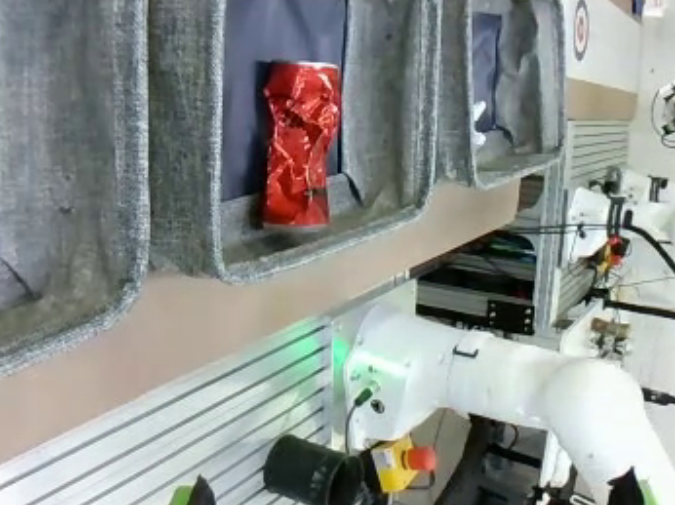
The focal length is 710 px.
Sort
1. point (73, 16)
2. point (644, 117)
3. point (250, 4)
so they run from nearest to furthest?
point (73, 16) → point (250, 4) → point (644, 117)

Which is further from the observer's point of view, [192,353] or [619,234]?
[619,234]

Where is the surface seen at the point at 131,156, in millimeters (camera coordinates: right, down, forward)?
(-99, -47, 330)

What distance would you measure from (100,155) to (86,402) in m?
0.174

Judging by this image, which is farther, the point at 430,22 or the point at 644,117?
the point at 644,117

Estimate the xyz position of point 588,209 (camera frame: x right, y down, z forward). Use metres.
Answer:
(0.718, -0.131, 1.949)

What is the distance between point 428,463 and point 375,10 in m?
0.706

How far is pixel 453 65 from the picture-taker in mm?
668

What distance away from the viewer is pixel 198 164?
382 mm

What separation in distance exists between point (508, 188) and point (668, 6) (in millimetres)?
2557

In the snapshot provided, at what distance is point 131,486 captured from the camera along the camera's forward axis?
0.665m

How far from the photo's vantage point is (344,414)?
973mm

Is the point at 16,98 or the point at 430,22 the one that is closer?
the point at 16,98

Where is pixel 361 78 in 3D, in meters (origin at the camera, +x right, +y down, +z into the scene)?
(0.021, -0.154, 0.615)

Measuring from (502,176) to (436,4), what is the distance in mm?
236

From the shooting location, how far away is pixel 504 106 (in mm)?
912

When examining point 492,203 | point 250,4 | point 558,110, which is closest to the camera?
point 250,4

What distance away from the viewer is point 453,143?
2.264 ft

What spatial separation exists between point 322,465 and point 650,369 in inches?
117.66

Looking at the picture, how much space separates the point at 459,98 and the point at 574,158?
56.71 inches

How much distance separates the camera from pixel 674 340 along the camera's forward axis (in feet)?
10.671

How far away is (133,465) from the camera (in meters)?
0.665

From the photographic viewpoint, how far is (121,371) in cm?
45.2
